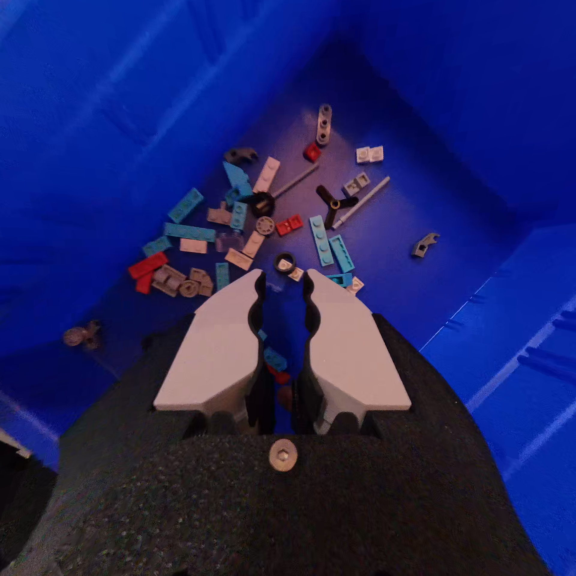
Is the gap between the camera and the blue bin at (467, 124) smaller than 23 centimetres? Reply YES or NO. YES.
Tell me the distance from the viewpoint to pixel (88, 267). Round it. Maybe 13 centimetres.
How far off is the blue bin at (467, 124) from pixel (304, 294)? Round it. Around 14 centimetres.
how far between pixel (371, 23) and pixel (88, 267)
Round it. Best guess: 21 centimetres.
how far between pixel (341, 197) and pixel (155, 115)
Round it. I get 11 centimetres.
